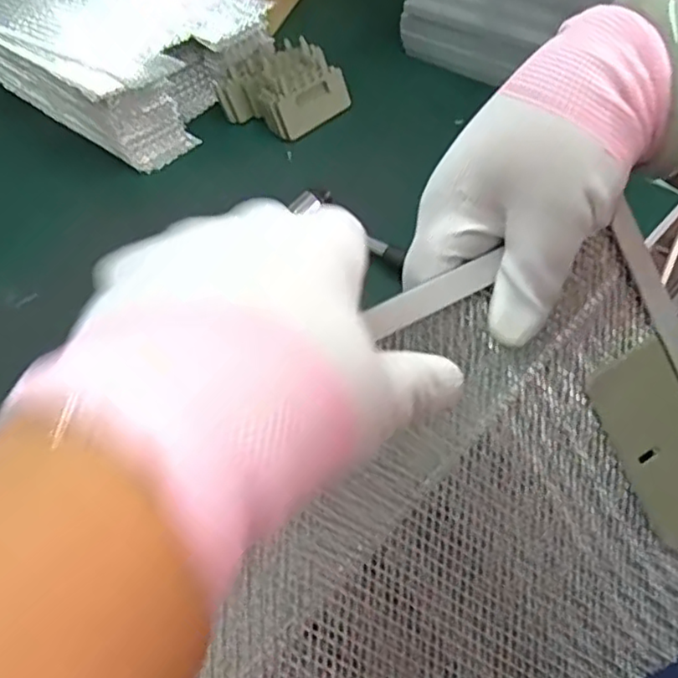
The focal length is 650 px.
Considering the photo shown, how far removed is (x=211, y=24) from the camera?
67.2 centimetres

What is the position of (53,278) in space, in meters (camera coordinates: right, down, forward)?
(-0.258, -0.055, 0.593)

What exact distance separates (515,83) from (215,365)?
17.6cm

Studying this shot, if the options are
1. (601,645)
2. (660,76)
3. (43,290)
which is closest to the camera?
(660,76)

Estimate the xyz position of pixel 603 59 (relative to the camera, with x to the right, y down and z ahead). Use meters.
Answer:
(0.093, -0.098, 0.230)

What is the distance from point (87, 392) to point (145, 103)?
58.1cm

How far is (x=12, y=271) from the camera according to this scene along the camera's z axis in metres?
0.59

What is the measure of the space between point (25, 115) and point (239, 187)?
0.30 meters

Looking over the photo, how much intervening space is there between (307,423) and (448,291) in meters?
0.13

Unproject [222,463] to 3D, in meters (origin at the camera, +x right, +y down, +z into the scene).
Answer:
(-0.023, 0.024, 0.128)

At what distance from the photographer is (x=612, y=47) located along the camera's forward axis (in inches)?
9.13

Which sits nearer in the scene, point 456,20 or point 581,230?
point 581,230

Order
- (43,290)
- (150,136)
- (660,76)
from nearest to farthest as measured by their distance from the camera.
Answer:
(660,76)
(43,290)
(150,136)

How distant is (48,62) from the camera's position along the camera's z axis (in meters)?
0.64

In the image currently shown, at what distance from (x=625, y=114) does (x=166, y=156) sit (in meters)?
0.53

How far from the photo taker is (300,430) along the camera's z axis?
141 millimetres

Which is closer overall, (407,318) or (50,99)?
(407,318)

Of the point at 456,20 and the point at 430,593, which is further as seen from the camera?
the point at 456,20

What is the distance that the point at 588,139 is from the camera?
0.744 feet

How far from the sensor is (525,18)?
0.63 metres

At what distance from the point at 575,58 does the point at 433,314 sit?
0.343 feet

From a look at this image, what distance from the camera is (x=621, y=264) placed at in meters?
0.28

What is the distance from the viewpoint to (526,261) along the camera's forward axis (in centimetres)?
24.2
